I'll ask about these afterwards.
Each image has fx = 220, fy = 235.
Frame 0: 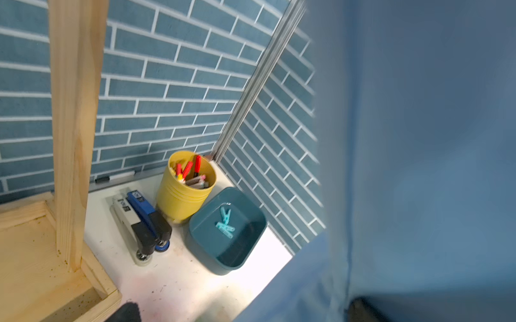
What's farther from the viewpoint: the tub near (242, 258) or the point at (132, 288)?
tub near (242, 258)
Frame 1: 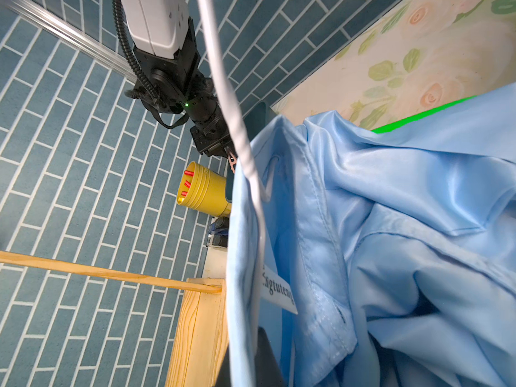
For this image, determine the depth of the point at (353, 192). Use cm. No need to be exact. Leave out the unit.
18
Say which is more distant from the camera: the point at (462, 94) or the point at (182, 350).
point at (182, 350)
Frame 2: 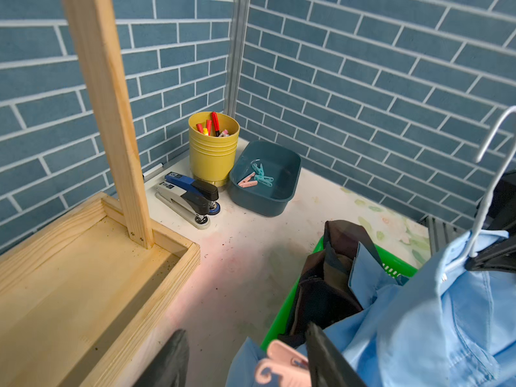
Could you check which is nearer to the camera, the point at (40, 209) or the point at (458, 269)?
point at (458, 269)
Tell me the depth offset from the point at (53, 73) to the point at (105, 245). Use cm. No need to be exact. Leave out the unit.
6
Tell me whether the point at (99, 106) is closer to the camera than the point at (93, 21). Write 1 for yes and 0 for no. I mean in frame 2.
0
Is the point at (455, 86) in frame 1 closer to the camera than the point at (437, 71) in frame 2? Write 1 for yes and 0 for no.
1
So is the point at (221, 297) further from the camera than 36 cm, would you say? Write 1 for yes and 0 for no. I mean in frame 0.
1
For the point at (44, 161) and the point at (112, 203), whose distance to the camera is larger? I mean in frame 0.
point at (112, 203)
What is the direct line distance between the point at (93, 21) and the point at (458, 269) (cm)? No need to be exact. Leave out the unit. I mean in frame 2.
39
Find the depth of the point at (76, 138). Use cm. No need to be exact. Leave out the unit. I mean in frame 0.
18
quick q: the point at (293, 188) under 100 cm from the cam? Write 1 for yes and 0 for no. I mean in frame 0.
1
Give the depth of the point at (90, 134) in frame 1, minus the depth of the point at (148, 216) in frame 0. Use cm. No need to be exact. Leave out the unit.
14
